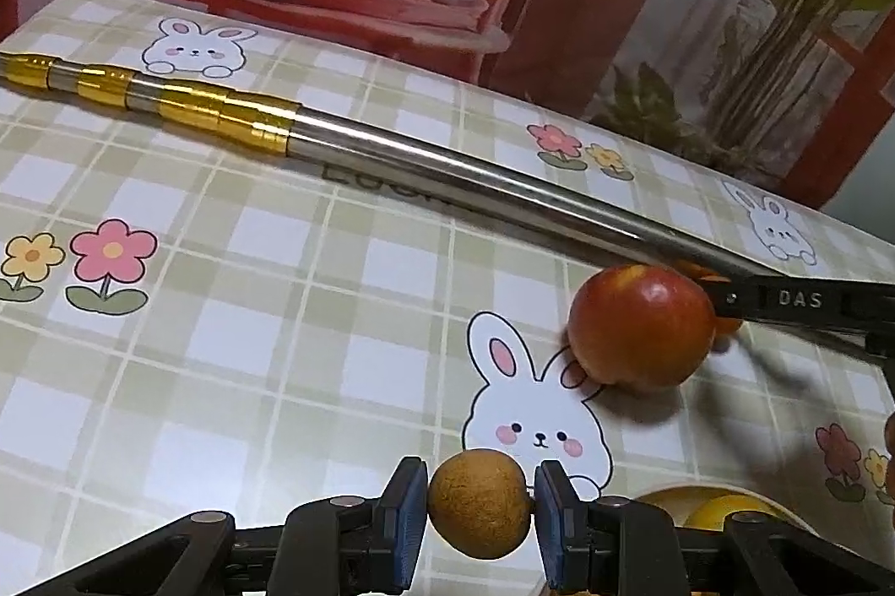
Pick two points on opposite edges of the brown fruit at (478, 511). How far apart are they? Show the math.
Physical span: about 2.5 cm
Edge pixels: (478, 449), (478, 558)
Apparent span = 558 - 449 = 109 px
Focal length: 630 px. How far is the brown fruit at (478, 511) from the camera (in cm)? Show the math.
Distance = focal length * physical span / apparent span = 630 * 2.5 / 109 = 14.4 cm
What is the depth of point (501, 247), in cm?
33.9
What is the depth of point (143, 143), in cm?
29.6
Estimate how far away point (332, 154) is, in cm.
31.8
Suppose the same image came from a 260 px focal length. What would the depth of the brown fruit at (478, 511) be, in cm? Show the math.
Distance = focal length * physical span / apparent span = 260 * 2.5 / 109 = 6.0 cm
